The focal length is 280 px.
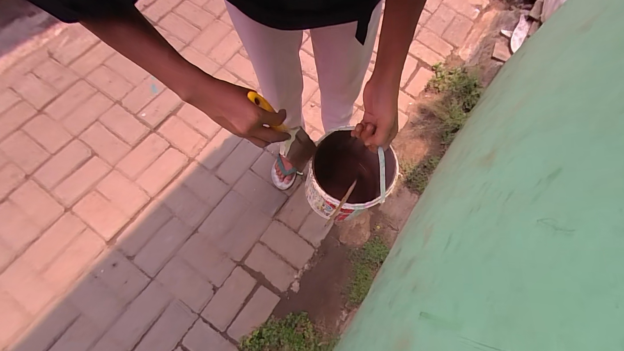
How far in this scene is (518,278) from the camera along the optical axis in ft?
1.24

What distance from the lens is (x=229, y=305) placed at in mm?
1004

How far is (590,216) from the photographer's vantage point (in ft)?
1.12

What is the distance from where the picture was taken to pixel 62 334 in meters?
0.94

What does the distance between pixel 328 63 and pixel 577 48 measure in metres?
0.60

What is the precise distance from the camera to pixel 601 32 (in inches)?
24.46

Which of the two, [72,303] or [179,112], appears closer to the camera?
[72,303]

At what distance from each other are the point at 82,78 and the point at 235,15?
1222 millimetres

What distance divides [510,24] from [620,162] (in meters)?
1.63

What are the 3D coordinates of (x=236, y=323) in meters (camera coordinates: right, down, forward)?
(-0.266, 0.525, 0.984)

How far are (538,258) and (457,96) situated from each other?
116.2cm

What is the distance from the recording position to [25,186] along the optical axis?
44.76 inches

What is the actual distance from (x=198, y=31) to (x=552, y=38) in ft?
4.98

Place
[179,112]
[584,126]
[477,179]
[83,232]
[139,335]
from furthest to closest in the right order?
[179,112] > [83,232] > [139,335] > [477,179] > [584,126]

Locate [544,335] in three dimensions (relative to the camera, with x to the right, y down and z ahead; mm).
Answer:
(246, 169, 294)

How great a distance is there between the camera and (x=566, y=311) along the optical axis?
0.29 metres

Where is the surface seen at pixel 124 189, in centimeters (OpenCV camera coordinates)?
(-76.7, 5.7, 113.8)

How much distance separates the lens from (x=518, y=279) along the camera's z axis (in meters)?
0.38

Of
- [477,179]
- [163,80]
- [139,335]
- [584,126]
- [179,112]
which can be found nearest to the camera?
[163,80]

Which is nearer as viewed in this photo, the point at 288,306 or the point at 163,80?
the point at 163,80

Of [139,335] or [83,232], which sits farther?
[83,232]

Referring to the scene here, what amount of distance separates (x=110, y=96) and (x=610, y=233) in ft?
5.51

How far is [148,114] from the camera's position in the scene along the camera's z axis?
50.05 inches
